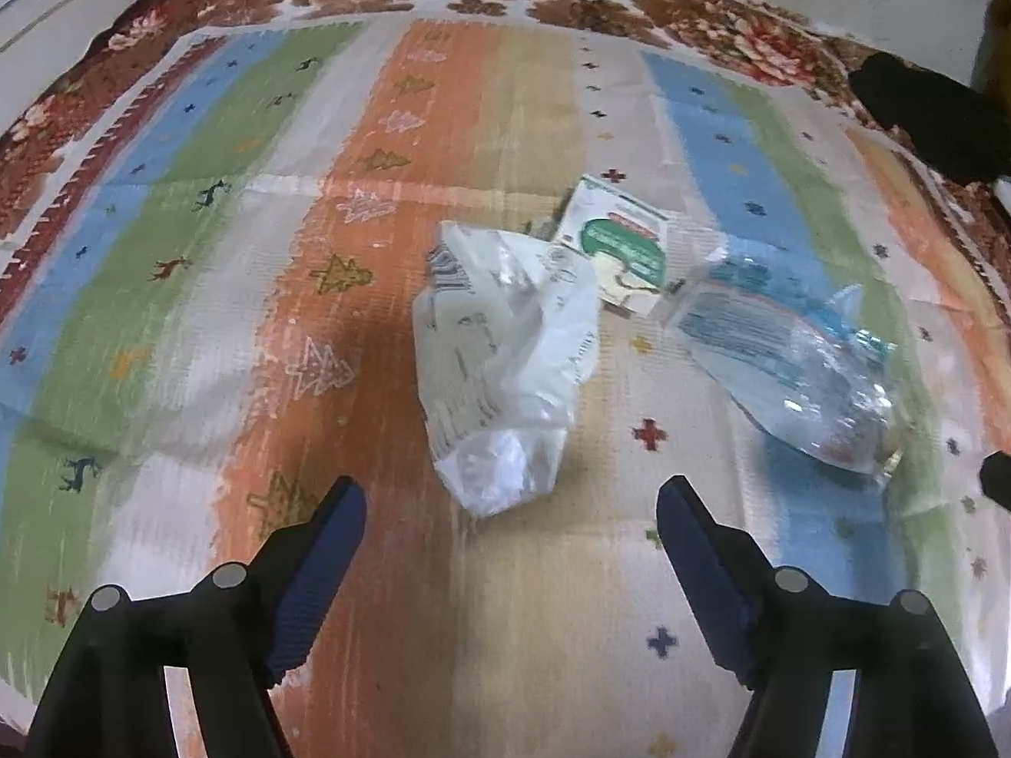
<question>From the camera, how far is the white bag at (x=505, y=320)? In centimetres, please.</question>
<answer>Roughly 19.9 centimetres.</answer>
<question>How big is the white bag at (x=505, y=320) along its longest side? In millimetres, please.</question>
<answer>Roughly 124 millimetres.</answer>
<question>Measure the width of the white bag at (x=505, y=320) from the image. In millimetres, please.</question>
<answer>Roughly 76 millimetres.</answer>
